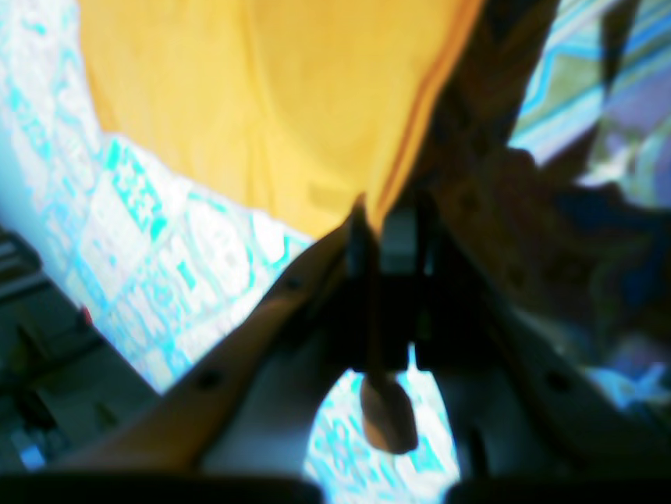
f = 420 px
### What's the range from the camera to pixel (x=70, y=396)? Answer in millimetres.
The depth of pixel (x=70, y=396) is 2345 mm.

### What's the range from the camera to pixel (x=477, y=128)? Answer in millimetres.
The depth of pixel (x=477, y=128) is 138 mm.

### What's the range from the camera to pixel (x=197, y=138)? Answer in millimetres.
The depth of pixel (x=197, y=138) is 286 mm.

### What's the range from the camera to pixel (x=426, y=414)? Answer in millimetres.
The depth of pixel (x=426, y=414) is 232 mm.

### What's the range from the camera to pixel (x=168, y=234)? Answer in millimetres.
The depth of pixel (x=168, y=234) is 394 mm.

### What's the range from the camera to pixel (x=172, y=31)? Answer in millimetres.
The depth of pixel (x=172, y=31) is 251 mm.

